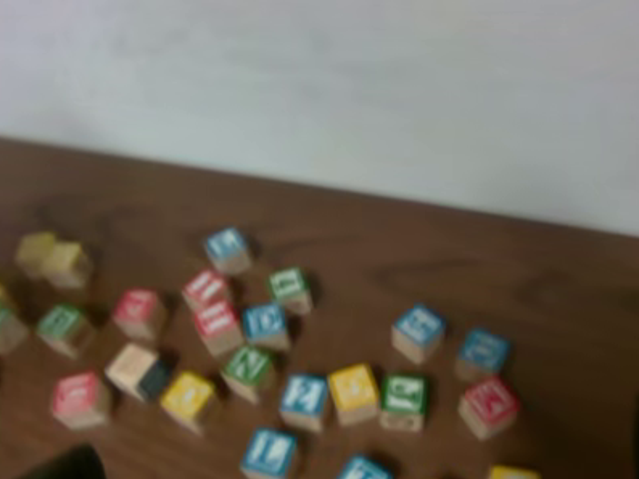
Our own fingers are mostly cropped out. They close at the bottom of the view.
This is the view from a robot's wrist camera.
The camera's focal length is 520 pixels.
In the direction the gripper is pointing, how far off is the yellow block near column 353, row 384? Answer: Roughly 25 cm.
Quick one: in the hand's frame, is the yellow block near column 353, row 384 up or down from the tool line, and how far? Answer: Down by 16 cm.
